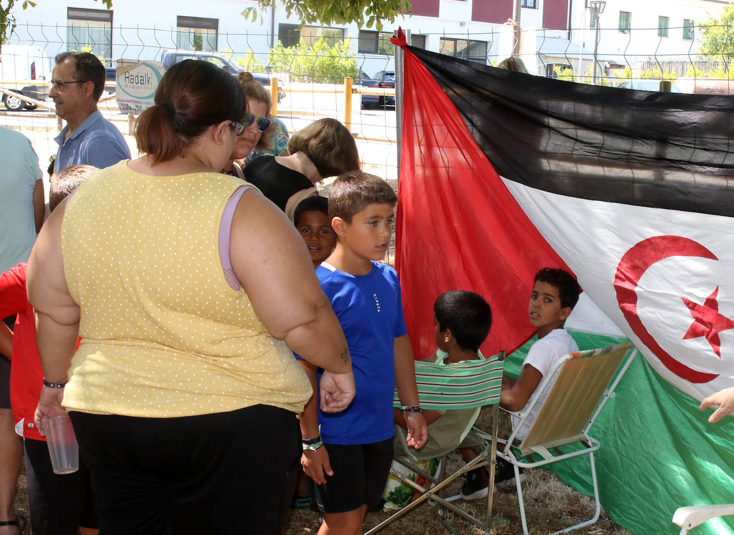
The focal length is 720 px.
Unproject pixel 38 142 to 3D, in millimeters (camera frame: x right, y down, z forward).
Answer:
(-5806, -2206, 12664)

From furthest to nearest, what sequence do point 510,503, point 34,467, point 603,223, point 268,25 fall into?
point 268,25 → point 510,503 → point 603,223 → point 34,467

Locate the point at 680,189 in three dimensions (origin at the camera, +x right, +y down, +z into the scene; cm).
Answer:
(123, -31, 282)

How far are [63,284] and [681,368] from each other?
7.64ft

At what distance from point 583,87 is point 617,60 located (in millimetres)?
37500

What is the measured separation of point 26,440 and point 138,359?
116 centimetres

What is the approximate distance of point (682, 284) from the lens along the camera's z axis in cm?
282

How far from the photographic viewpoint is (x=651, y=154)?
287cm

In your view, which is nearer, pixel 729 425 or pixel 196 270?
pixel 196 270

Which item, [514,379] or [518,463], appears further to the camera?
[514,379]

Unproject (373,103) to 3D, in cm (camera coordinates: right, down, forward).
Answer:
(15, -365, 1591)

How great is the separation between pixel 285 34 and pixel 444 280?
29.1m

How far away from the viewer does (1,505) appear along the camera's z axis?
3082mm

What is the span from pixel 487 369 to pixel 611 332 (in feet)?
3.65

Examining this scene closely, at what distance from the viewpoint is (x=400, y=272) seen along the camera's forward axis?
361 cm

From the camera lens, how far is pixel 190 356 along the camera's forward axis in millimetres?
1694

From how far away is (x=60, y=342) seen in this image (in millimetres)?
1961

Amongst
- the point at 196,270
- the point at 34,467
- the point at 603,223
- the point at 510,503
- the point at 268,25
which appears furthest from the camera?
the point at 268,25

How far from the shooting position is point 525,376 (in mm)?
3217

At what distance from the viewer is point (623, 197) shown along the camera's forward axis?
296cm

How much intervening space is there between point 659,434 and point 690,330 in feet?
2.30

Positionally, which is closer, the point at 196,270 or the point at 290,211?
the point at 196,270

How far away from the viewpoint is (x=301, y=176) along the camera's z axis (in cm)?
356
